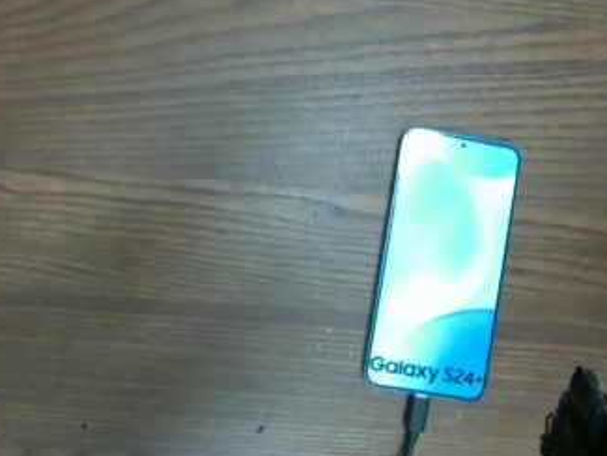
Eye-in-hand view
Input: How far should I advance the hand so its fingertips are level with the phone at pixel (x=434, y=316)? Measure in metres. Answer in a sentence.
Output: For the fingertips to be even with the phone at pixel (x=434, y=316), the arm must advance 0.230 metres.
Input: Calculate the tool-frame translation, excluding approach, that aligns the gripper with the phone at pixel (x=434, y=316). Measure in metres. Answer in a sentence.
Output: The sideways and vertical offset from the gripper's axis to the phone at pixel (x=434, y=316) is 0.096 metres right and 0.152 metres down.
